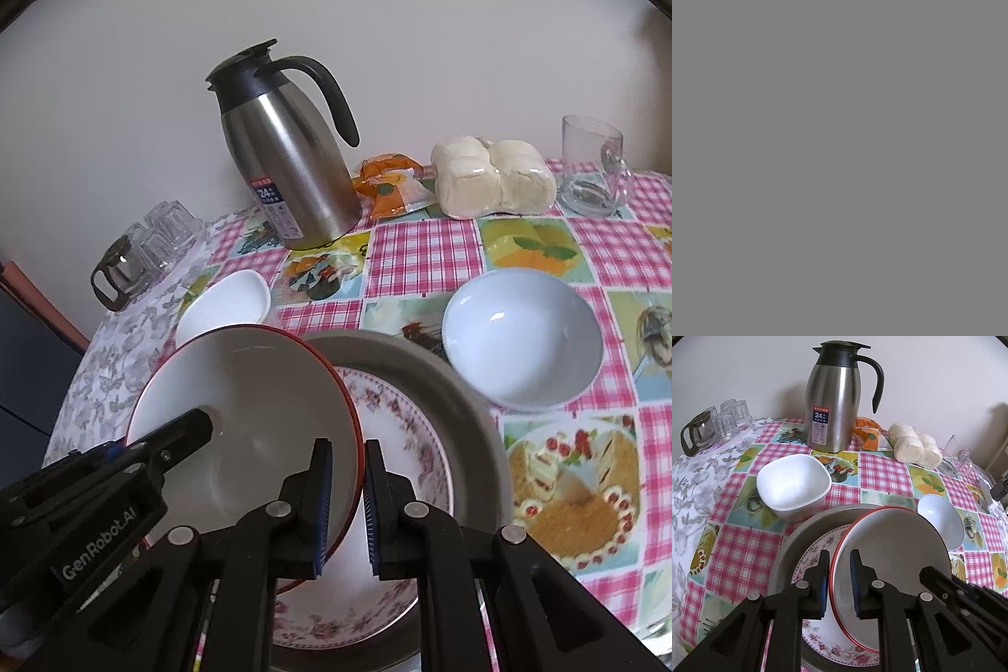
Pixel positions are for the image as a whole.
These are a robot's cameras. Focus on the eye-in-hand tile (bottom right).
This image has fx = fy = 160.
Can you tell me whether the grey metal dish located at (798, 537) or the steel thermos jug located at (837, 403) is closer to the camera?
grey metal dish
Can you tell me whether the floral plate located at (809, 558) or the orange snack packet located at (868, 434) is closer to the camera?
floral plate
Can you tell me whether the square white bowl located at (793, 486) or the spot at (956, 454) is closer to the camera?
square white bowl located at (793, 486)
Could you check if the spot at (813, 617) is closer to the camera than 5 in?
yes
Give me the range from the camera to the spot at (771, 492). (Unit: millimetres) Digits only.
250
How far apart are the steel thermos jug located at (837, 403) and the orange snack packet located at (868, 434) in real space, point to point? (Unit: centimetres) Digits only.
12
